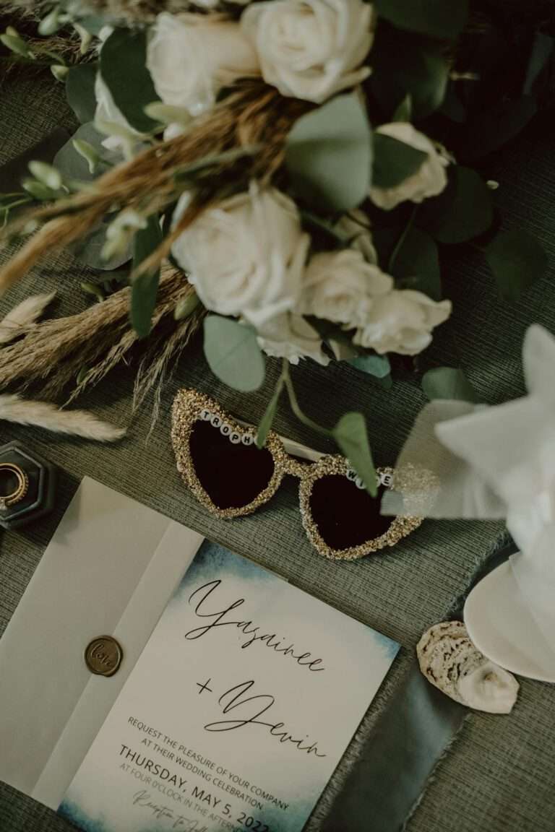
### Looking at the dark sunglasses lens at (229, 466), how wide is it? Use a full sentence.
The dark sunglasses lens at (229, 466) has a width of 5.4 centimetres.

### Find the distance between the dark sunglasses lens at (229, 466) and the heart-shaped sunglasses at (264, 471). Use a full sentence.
A string stretched from the dark sunglasses lens at (229, 466) to the heart-shaped sunglasses at (264, 471) would measure 2.1 centimetres.

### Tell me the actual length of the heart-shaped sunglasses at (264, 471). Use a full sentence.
The span of the heart-shaped sunglasses at (264, 471) along its longest direction is 15.0 centimetres.

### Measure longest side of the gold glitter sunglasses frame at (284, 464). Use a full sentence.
The longest side of the gold glitter sunglasses frame at (284, 464) is approximately 15.1 centimetres.

